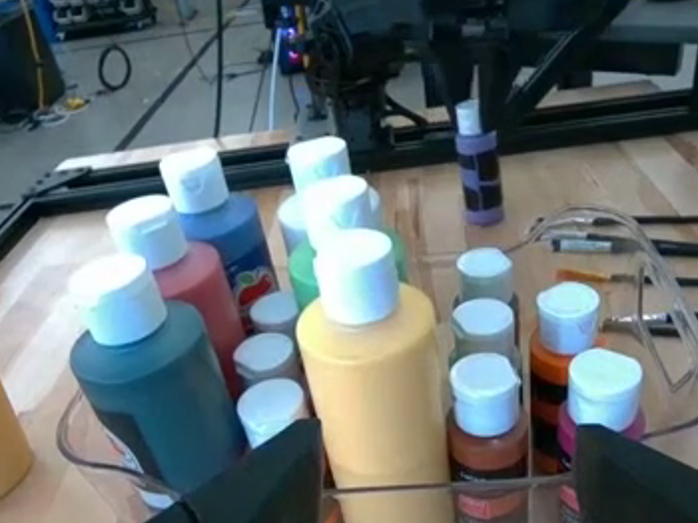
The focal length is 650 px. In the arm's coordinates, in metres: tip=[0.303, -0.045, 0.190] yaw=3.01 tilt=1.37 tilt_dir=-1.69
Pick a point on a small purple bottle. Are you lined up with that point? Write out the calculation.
Small purple bottle: pixel (475, 142)
Going straight down, the gripper lands: below the image
Error right in the image ≈ 0.051 m
Error up in the image ≈ 0.437 m
Image right, in the arm's axes = (cos(yaw), sin(yaw)) = (cos(3.01), sin(3.01)) = (-0.991, 0.131)
Image up, in the arm's axes = (-sin(yaw), cos(yaw)) = (-0.131, -0.991)
Move = error right * image right + error up * image up = 0.051 * (-0.991, 0.131) + 0.437 * (-0.131, -0.991) = (-0.108, -0.426) m
Target = tip + move = (0.303, -0.045) + (-0.108, -0.426) = (0.195, -0.471) m
Distance to move = sqrt((-0.108)^2 + (-0.426)^2) = 0.439 m
Lined up (within 0.02 m)? 0.439 >= 0.02, so no
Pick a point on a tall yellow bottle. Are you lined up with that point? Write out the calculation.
Tall yellow bottle: pixel (365, 328)
Going straight down, the gripper lands: below the image
Error right in the image ≈ -0.022 m
Error up in the image ≈ 0.101 m
Image right, in the arm's axes = (cos(yaw), sin(yaw)) = (cos(3.01), sin(3.01)) = (-0.991, 0.131)
Image up, in the arm's axes = (-sin(yaw), cos(yaw)) = (-0.131, -0.991)
Move = error right * image right + error up * image up = -0.022 * (-0.991, 0.131) + 0.101 * (-0.131, -0.991) = (0.009, -0.103) m
Target = tip + move = (0.303, -0.045) + (0.009, -0.103) = (0.312, -0.148) m
Distance to move = sqrt(0.009^2 + (-0.103)^2) = 0.103 m
Lined up (within 0.02 m)? 0.103 >= 0.02, so no
